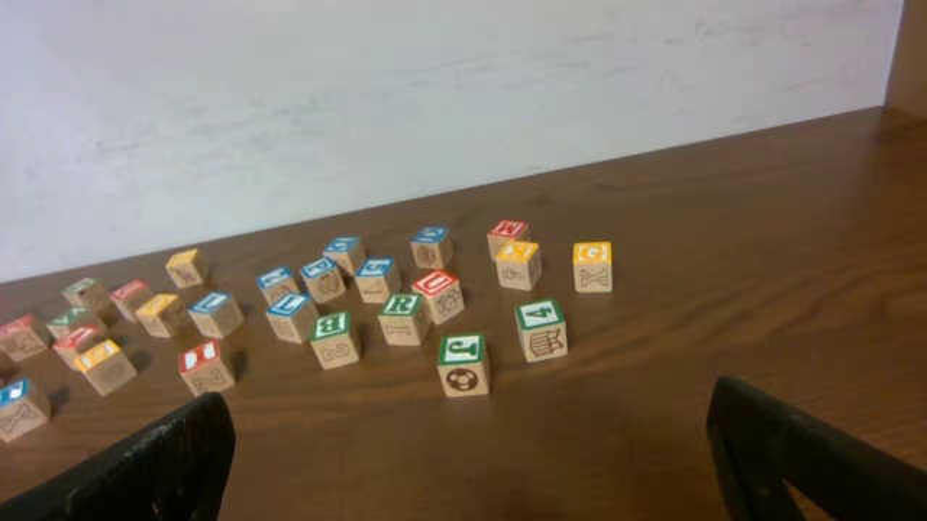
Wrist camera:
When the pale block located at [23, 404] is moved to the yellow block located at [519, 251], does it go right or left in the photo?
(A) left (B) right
(B)
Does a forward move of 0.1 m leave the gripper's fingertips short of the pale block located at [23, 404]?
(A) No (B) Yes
(B)
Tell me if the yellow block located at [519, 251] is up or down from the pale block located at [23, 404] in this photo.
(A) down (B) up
(B)
